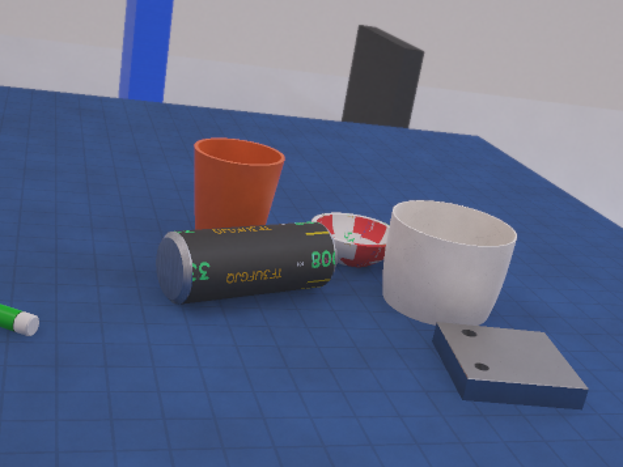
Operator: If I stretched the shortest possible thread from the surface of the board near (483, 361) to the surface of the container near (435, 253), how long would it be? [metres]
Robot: 0.023 meters
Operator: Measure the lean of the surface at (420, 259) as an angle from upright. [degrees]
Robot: 2 deg
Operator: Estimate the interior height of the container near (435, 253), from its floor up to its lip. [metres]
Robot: 0.070 meters
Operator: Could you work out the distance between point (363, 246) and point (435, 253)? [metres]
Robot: 0.094 meters
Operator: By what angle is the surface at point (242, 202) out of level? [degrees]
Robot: 83 deg
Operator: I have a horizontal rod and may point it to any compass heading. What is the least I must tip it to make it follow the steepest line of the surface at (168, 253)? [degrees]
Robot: 90 deg
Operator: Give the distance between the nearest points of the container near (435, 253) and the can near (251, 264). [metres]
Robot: 0.041 meters
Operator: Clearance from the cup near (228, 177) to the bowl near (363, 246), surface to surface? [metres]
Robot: 0.044 meters
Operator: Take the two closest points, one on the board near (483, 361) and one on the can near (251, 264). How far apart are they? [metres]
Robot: 0.093 meters
